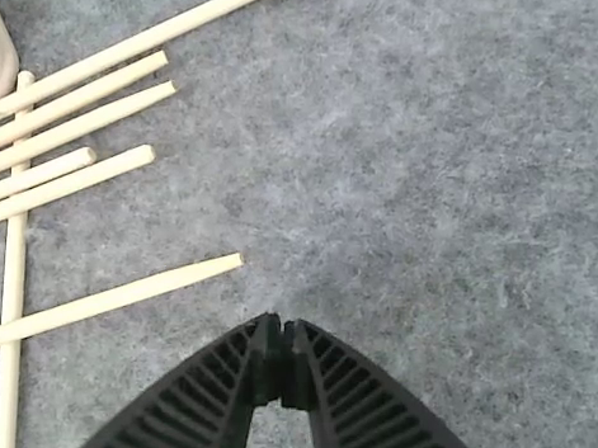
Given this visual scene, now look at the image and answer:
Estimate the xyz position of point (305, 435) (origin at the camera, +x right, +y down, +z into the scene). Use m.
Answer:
(0.002, 0.056, 0.150)

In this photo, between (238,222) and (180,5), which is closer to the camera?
(238,222)

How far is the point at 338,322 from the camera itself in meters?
0.16

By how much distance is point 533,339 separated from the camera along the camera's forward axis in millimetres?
145

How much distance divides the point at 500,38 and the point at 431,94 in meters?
0.03

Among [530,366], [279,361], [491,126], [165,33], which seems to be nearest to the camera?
[279,361]

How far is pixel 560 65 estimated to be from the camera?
16.8 centimetres

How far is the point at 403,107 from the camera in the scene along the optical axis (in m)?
0.17

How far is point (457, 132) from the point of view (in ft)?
0.55

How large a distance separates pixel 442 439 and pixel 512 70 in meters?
0.12

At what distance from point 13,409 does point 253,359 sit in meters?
0.10

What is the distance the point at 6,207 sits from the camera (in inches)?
7.26

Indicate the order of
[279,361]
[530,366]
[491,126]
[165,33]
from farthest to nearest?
[165,33]
[491,126]
[530,366]
[279,361]

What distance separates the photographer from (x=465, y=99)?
0.561 feet

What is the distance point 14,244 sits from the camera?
0.609 feet

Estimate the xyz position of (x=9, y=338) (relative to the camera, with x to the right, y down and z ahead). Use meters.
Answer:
(-0.085, 0.034, 0.173)

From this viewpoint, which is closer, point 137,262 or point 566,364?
point 566,364

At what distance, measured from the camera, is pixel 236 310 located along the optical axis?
0.17 meters

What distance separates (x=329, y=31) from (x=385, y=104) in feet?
0.11

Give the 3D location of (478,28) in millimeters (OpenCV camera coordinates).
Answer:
(56, -61, 178)

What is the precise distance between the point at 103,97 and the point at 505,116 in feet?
0.43

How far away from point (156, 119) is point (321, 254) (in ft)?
0.24

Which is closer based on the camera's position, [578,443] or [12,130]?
[578,443]
